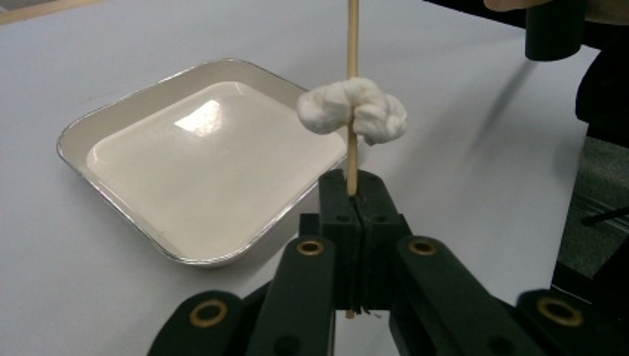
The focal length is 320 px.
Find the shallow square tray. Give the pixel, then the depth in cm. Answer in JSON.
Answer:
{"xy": [112, 117], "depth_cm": 21.9}

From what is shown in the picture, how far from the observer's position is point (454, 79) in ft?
1.024

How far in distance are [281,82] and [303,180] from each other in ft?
0.301

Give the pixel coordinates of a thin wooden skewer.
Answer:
(352, 45)

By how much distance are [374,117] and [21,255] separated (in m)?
0.188

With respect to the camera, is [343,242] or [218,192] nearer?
[343,242]

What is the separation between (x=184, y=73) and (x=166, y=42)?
10.1 centimetres

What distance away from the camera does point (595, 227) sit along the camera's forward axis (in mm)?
924

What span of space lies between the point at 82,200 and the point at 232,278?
0.341 feet

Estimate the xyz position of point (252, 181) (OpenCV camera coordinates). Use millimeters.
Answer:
(-39, 2, 203)

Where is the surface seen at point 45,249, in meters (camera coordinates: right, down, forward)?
(-0.139, 0.037, 0.164)

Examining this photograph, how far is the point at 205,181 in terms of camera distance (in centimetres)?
20.1

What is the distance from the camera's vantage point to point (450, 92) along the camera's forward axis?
0.295 meters

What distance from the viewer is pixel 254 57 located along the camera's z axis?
31.4 centimetres

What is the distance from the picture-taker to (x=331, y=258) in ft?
0.223

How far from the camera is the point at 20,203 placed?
18.2 cm

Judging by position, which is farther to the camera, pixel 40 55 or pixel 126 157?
pixel 40 55

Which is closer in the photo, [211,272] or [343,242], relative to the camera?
[343,242]

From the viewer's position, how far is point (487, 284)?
0.169 metres
